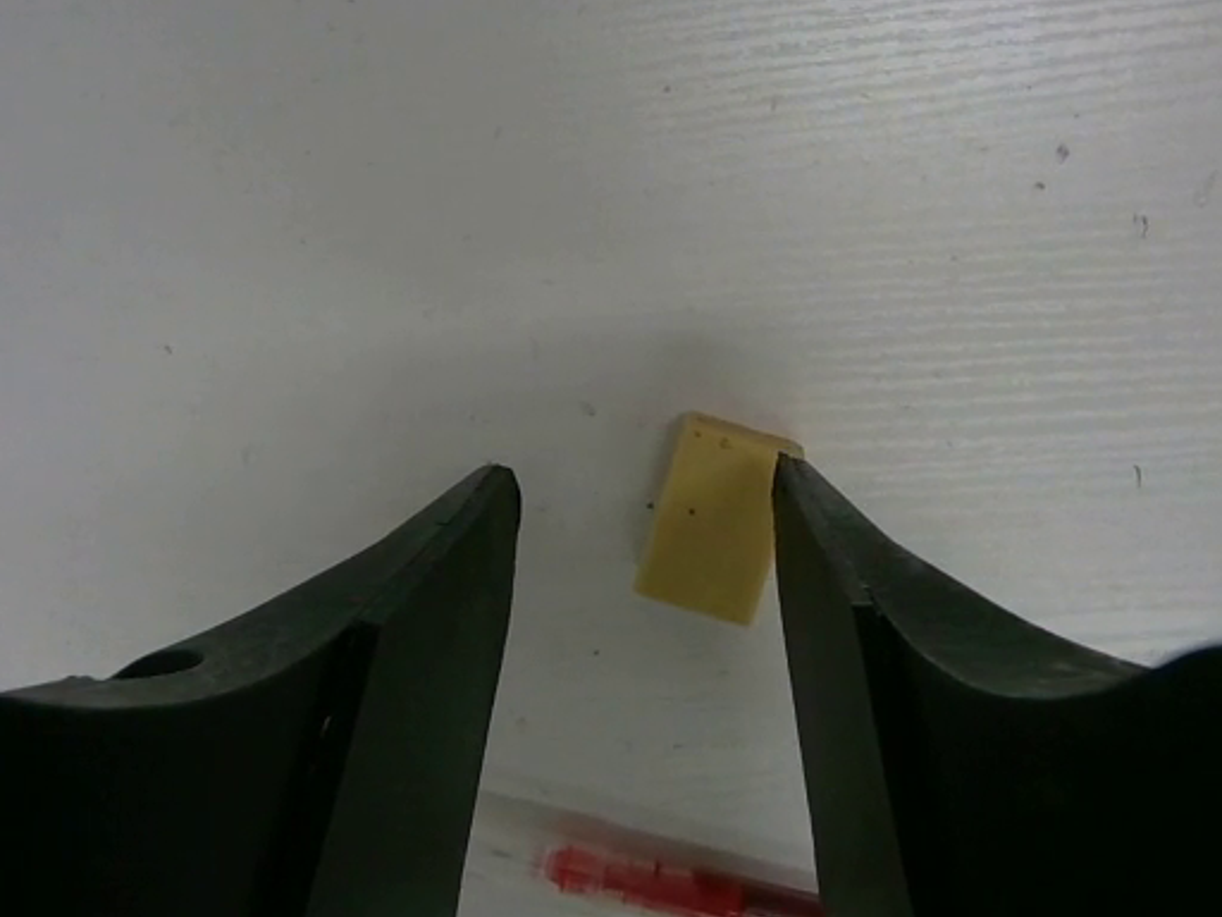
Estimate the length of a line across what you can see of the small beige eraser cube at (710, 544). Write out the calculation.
True size ~ 3.4 cm
Edges: (691, 610), (746, 427)
Size in pixels = sqrt((746 - 691)**2 + (610 - 427)**2) = 191 px
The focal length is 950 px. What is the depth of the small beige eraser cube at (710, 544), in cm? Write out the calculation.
Distance = focal length * true size / size in pixels = 950 * 3.4 / 191 = 16.9 cm
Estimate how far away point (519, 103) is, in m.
0.165
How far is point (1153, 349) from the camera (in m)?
0.165
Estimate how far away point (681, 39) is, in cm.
16.2
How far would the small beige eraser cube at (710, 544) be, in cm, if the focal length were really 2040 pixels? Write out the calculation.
Distance = focal length * true size / size in pixels = 2040 * 3.4 / 191 = 36.3 cm
